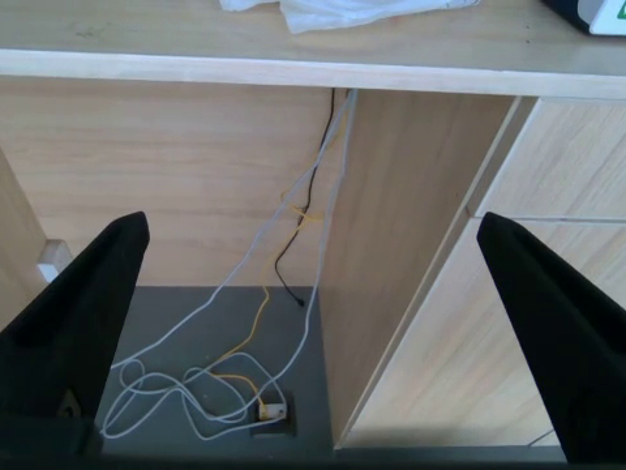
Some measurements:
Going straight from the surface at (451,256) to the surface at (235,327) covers 880 mm.
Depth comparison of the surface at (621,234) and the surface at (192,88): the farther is the surface at (192,88).
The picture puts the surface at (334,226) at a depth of 1092 mm.
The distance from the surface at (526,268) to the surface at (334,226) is 987 mm.
